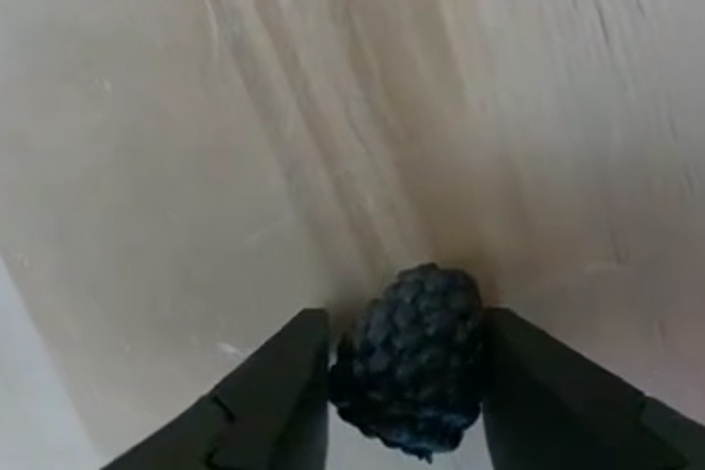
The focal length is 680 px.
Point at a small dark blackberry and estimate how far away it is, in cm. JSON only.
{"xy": [410, 359], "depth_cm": 9.6}
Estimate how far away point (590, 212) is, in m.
0.108
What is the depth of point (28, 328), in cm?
11.1
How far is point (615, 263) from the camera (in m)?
0.109
